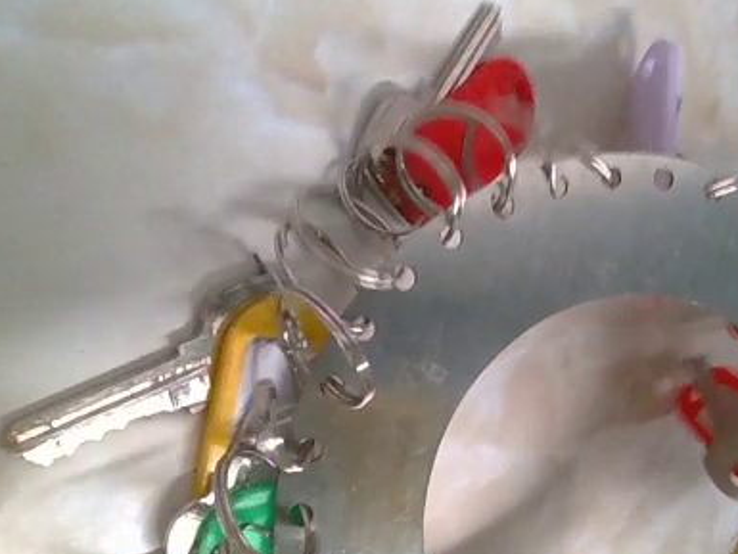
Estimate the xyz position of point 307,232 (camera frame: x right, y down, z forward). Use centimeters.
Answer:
(-1.1, -0.8, 13.8)

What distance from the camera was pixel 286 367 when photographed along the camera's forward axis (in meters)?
0.131

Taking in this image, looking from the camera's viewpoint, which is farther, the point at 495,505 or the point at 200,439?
the point at 495,505

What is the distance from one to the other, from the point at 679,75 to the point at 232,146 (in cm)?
13.8

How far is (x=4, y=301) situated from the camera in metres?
0.108

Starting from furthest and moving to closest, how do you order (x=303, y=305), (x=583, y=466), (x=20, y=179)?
(x=583, y=466), (x=303, y=305), (x=20, y=179)

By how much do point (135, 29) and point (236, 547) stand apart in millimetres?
83

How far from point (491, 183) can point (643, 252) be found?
0.034m

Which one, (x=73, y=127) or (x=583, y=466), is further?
(x=583, y=466)

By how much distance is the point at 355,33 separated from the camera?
0.475ft

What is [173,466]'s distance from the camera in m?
0.125

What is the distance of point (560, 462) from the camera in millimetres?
194

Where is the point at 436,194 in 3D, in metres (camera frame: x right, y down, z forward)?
(0.012, -0.015, 0.139)

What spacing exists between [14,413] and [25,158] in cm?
3.6

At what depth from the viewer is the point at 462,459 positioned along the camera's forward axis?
6.66 inches

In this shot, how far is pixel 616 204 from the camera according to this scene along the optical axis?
14.0cm

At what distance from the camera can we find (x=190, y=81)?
12.5 cm
